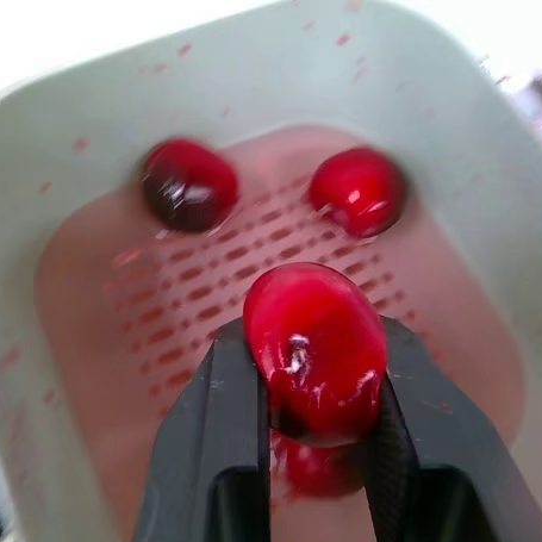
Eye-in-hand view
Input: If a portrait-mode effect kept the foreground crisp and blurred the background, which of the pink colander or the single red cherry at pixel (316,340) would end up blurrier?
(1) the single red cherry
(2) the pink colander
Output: (2)
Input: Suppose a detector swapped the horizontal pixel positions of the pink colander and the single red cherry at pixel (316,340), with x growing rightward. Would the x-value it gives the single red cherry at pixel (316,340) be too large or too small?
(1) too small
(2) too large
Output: (1)
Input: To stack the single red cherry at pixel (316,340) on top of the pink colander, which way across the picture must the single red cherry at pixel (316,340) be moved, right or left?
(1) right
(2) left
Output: (2)
